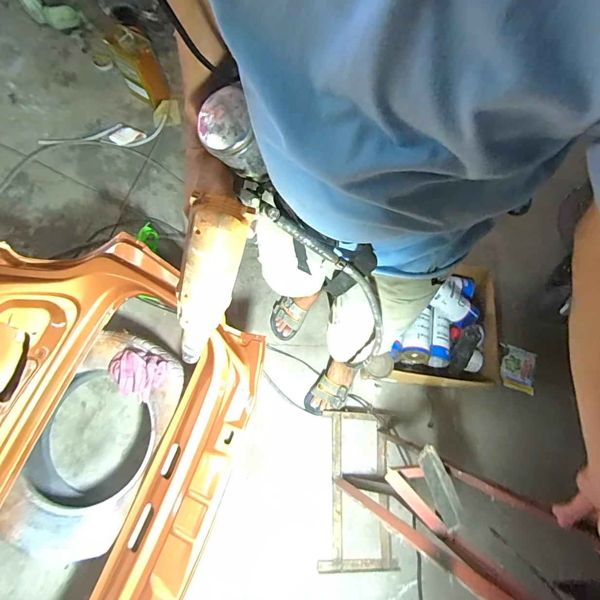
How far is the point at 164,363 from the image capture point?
1031 mm

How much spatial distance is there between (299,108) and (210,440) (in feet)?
2.84

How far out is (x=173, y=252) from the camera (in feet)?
4.40

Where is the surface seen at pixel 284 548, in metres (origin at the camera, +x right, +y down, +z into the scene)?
(-0.051, 0.800, 1.151)

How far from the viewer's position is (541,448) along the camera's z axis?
1.14 metres

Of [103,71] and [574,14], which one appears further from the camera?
[103,71]

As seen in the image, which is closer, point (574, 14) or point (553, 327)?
point (574, 14)

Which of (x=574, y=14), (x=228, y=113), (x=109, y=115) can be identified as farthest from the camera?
(x=109, y=115)

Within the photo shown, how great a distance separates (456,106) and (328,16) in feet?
0.30

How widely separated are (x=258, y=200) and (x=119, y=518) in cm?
96.1

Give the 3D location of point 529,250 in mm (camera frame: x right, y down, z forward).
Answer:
(842, -183, 1312)

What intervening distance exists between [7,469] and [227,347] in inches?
25.32

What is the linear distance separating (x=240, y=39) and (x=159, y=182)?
4.264ft

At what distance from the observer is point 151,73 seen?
1.48 metres

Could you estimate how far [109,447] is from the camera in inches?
45.86

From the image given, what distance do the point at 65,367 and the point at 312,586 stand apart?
39.29 inches

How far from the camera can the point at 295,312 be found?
1259 millimetres

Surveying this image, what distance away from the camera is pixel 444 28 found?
0.18m

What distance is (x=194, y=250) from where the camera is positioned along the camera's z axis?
0.41 m

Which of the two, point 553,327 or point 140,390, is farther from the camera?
point 553,327

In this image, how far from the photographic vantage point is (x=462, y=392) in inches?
49.41

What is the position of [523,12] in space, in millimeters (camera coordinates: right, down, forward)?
(97, -126, 156)

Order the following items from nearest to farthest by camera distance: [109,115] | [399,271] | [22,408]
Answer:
1. [399,271]
2. [22,408]
3. [109,115]
